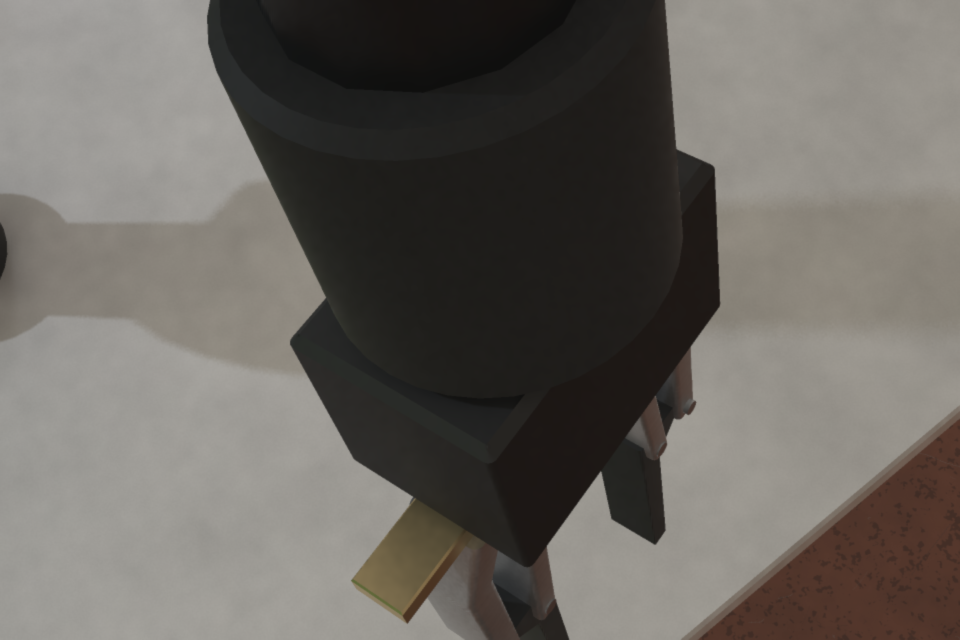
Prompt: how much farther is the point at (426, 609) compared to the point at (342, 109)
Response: The gap is 42.1 cm.

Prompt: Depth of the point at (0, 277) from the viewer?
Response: 69.2 cm from the camera.

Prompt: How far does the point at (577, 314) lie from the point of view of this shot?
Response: 22.8 cm.

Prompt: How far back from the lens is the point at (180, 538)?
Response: It's about 63.0 cm away.

